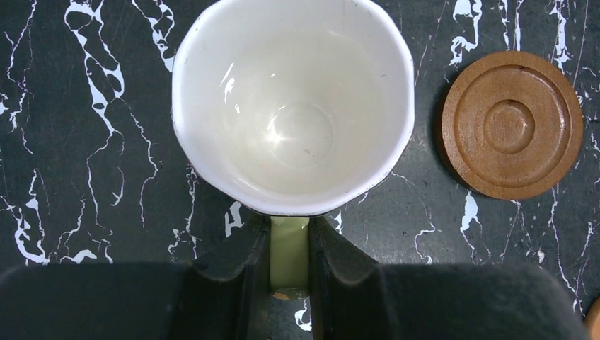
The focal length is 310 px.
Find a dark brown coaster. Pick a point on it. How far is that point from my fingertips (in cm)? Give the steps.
Where the fingertips would meet: at (289, 209), depth ≈ 14.9 cm
Dark brown coaster: at (511, 124), depth ≈ 22.9 cm
Ahead = object depth - fingertip depth = 22.9 - 14.9 = 8.0 cm
Right of the fingertips ≈ 16.6 cm
Down from the fingertips ≈ -5.4 cm
Distance = sqrt(ahead^2 + right^2 + down^2) = sqrt(8.0^2 + 16.6^2 + (-5.4)^2) = 19.2 cm
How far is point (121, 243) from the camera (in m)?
0.216
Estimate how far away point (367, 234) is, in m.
0.228
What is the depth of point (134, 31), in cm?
21.5
